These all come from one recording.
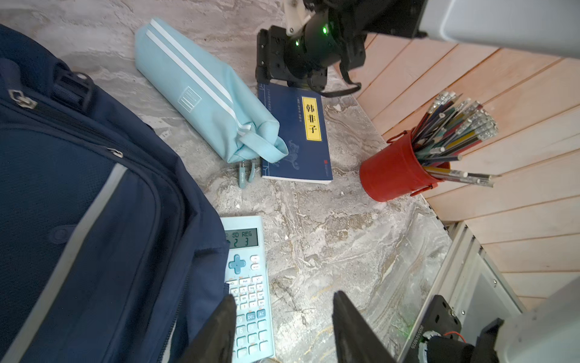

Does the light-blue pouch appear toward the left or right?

left

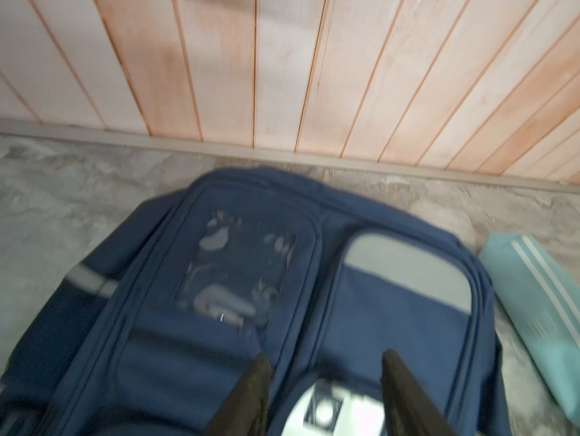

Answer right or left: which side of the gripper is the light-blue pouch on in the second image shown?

right

